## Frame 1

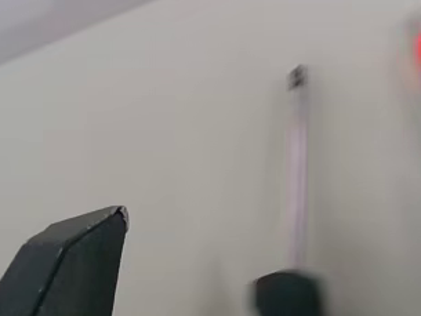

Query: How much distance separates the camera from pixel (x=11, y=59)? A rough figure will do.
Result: 297 millimetres
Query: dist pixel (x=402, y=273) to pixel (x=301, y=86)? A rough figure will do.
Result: 89 millimetres
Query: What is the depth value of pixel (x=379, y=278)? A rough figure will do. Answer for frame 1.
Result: 152 millimetres
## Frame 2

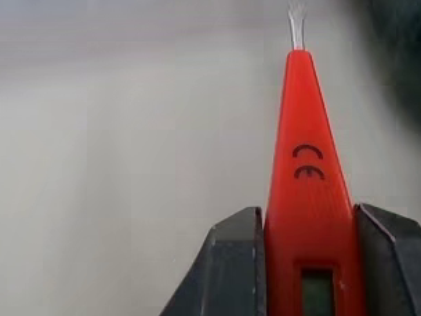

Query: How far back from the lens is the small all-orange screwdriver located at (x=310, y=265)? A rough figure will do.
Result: 83 millimetres
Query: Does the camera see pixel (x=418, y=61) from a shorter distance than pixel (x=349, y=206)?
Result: no
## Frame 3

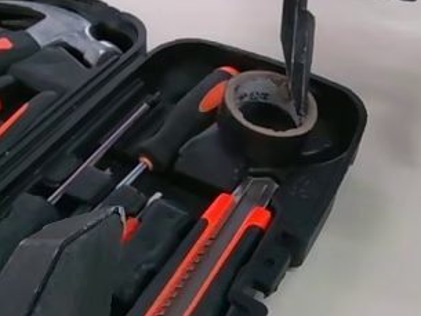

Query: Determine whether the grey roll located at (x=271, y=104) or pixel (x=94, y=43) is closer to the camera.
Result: the grey roll located at (x=271, y=104)
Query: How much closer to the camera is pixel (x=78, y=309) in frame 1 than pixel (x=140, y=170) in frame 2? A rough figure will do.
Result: 91 millimetres
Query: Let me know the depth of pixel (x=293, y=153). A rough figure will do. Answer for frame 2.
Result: 102 millimetres
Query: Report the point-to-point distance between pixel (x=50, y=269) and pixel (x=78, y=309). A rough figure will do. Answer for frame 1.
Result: 9 millimetres
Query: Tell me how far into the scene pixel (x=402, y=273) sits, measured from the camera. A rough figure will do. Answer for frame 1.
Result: 151 millimetres
